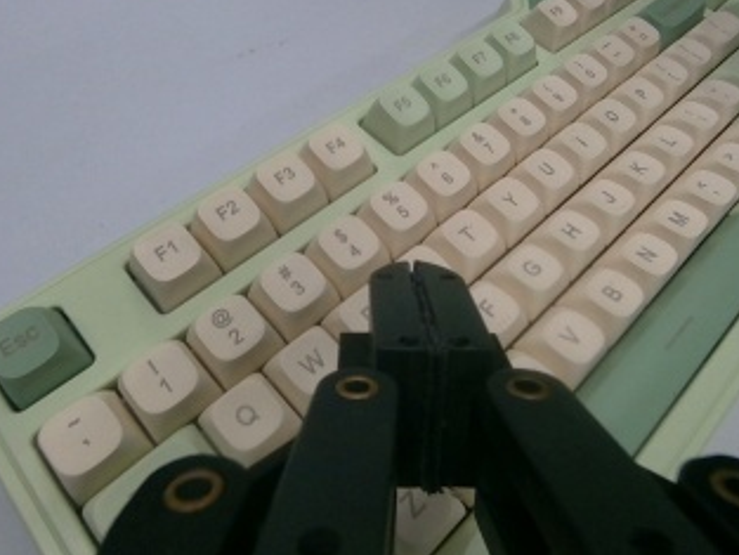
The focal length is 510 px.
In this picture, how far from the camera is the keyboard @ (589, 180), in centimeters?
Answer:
I'd say 16.8 cm.
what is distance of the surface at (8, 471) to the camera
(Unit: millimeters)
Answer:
The depth is 109 mm.
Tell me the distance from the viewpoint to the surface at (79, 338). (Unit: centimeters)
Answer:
The camera is 12.5 cm from the surface at (79, 338).
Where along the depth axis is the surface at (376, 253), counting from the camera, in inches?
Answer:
It's roughly 5.4 in from the lens.
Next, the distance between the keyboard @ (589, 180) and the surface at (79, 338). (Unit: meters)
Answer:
I'd say 0.157 m.
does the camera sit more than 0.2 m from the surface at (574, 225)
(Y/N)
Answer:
N
